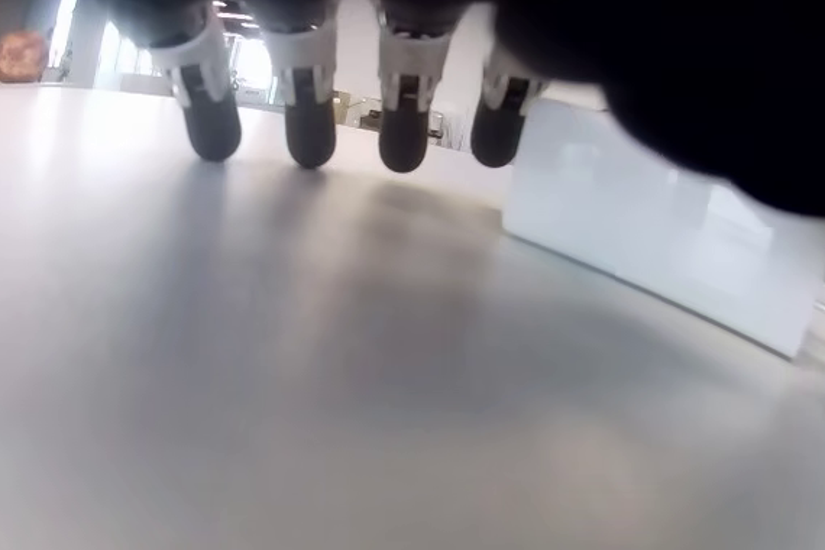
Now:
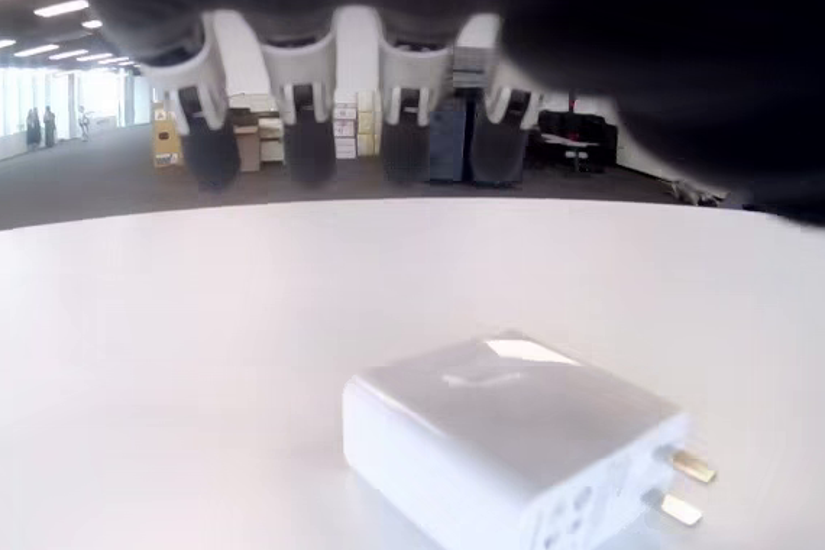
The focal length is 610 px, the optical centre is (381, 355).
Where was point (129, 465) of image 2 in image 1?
[162, 142]
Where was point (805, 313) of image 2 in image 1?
out of view
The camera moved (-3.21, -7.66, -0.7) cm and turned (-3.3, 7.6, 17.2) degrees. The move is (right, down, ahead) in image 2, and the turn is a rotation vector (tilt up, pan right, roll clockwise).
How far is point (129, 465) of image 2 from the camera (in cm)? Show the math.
In image 1: (162, 142)
Lens distortion: too large to triangulate
Depth ≈ 15.3 cm
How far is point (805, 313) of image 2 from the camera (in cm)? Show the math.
In image 1: out of view, so can't triangulate
Depth ≈ 27.4 cm
